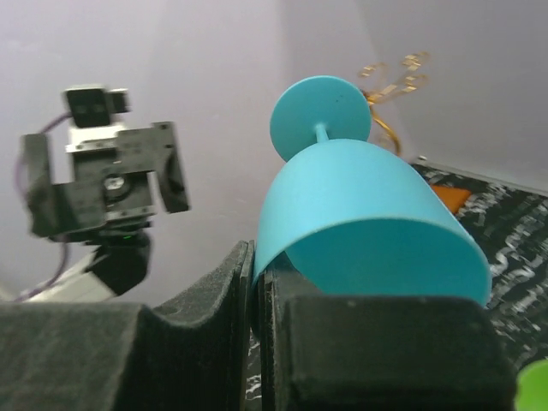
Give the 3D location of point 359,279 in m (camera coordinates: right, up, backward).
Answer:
(0.042, -0.035, -0.167)

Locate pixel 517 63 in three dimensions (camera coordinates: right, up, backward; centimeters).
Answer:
(42.1, 25.1, -57.7)

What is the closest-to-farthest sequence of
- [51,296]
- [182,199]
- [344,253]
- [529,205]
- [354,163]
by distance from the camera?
[354,163]
[344,253]
[182,199]
[51,296]
[529,205]

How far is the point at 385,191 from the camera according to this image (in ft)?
0.374

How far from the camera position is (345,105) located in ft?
0.700

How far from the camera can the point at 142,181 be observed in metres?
0.352

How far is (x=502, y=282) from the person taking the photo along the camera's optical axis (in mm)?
558

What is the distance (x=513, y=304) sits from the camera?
1.712ft

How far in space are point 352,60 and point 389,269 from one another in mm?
785

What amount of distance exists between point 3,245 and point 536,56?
1050mm

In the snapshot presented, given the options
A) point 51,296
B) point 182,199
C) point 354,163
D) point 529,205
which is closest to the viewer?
point 354,163

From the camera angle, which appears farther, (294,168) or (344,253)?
(344,253)

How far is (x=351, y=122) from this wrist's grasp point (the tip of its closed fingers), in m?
0.114

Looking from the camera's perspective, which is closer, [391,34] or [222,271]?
[222,271]

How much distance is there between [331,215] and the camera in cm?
10.8

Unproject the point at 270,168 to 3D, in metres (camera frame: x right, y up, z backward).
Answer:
(-0.011, 0.101, -0.840)

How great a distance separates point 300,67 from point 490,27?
37.8 cm

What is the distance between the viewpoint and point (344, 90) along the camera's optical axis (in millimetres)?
210

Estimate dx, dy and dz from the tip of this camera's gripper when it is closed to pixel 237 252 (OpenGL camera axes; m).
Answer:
(-0.006, 0.001, 0.024)

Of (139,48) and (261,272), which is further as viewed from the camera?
(139,48)

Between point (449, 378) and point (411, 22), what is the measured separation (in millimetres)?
838

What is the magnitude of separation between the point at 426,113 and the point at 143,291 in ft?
2.718

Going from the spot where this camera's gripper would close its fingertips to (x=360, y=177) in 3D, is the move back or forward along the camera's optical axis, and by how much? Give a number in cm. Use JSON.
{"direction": "back", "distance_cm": 2.6}

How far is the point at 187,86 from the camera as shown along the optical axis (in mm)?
717

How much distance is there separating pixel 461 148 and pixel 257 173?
0.495m

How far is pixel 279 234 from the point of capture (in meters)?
0.117

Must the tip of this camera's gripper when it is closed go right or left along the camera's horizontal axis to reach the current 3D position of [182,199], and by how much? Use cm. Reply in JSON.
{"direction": "left", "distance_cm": 8.2}
